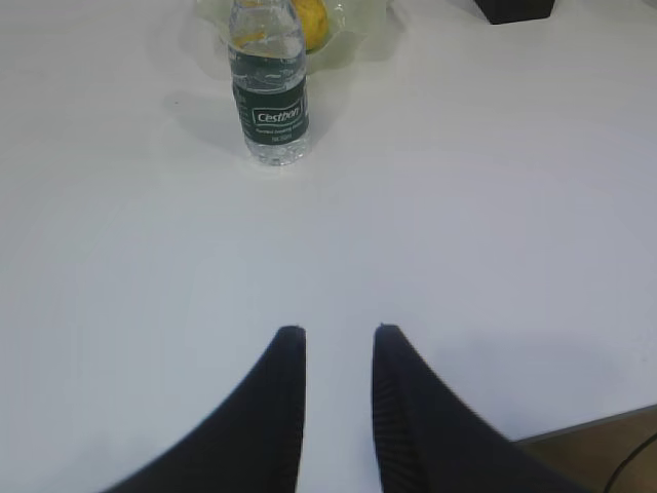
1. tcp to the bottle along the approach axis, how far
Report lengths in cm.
28.9 centimetres
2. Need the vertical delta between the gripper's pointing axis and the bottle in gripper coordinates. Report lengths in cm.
6.6 centimetres up
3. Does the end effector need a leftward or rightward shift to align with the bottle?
left
